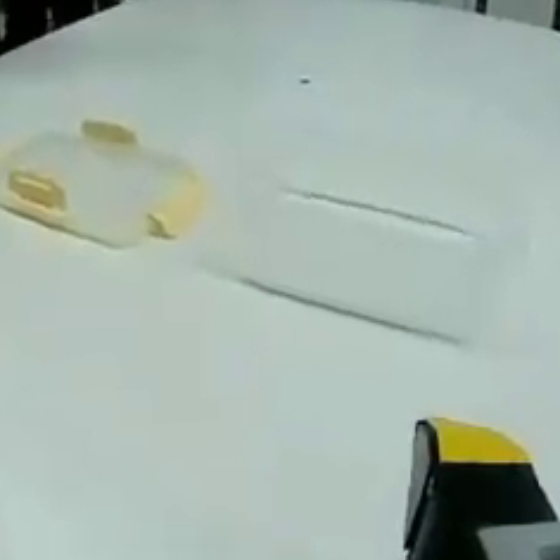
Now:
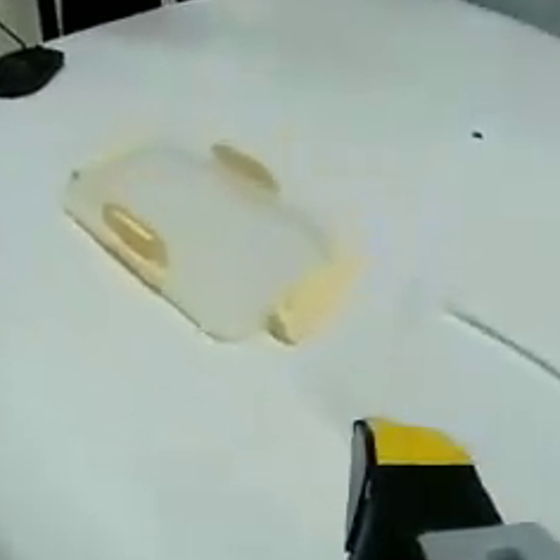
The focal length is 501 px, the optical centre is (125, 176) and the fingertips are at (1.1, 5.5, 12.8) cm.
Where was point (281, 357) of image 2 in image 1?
[166, 248]
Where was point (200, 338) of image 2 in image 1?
[99, 249]
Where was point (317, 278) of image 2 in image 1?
[185, 193]
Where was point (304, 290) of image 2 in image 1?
[176, 202]
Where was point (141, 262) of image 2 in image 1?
[43, 210]
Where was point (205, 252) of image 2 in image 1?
[94, 193]
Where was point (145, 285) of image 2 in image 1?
[49, 227]
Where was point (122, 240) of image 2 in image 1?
[26, 199]
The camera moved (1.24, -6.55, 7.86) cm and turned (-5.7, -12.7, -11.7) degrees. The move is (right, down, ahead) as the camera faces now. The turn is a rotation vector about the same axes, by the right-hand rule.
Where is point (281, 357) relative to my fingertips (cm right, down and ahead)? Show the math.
Match in image 1: (166, 248)
Lens distortion: too large to triangulate
Estimated depth ≈ 23.5 cm
Right of the camera ≈ 8.0 cm
Down from the camera ≈ 9.2 cm
Offset = (right, down, depth) − fingertips = (8.0, 9.2, 23.5) − (1.1, 5.5, 12.8) = (6.9, 3.7, 10.7) cm
Between the fingers? no
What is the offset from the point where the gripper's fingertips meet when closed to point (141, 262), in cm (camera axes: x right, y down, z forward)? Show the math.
Match in image 1: (43, 210)
Lens distortion: small
With the camera's turn undone = (43, 210) rotated by (5.7, 12.7, 11.7) degrees = (154, 154)
Shift in y = 154 − 262 = -108 px
Pixels from centre = 154 − 176 = -22 px
Depth = (focal length × move down − pixels from centre × move ahead) / shift = (501 × (-6.55) − (-22) × 7.86) / (-108) = (-3281.55 − (-172.92)) / (-108) = -3108.63 / (-108) = 28.8 cm
Right of the camera = (x − centre x) × depth / focal length = (141 − 125) × 28.8 / 501 = 0.9 cm
Down from the camera = (y − centre y) × depth / focal length = (262 − 176) × 28.8 / 501 = 4.9 cm
Offset = (right, down, depth) − fingertips = (0.9, 4.9, 28.8) − (1.1, 5.5, 12.8) = (-0.2, -0.6, 16.0) cm
Between the fingers? no
